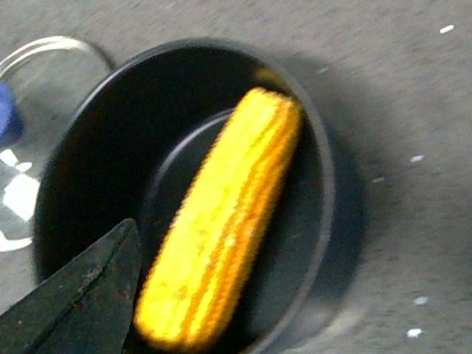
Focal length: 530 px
**Lateral offset direction of the corn relative to the TCP: left or right?
(A) left
(B) right**
A

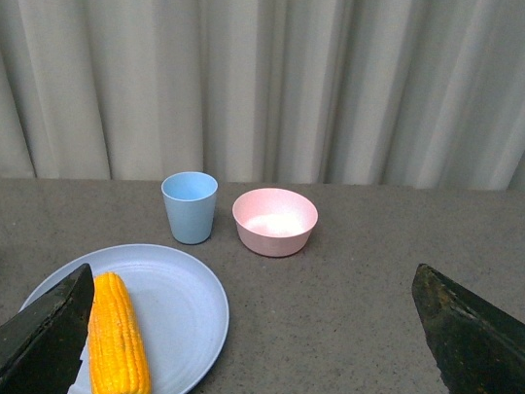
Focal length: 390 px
**Lateral offset direction of the corn relative to the TCP: left or right?
(A) left
(B) right**
A

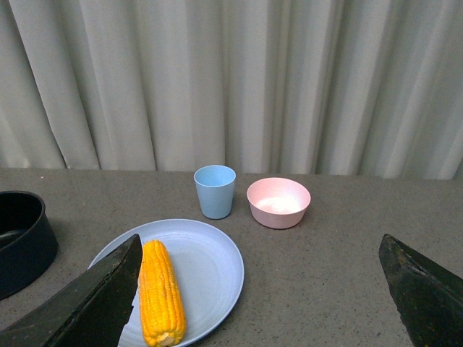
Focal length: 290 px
**Lateral offset direction of the corn relative to the TCP: left or right?
(A) left
(B) right**
A

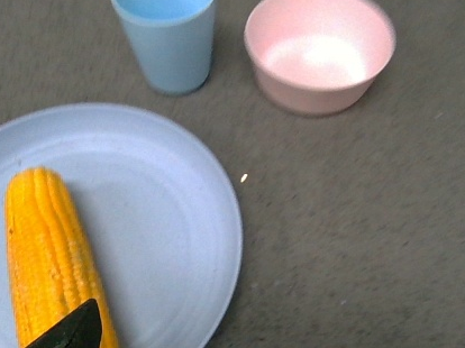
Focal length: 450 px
**Lateral offset direction of the corn relative to the TCP: left or right?
(A) left
(B) right**
A

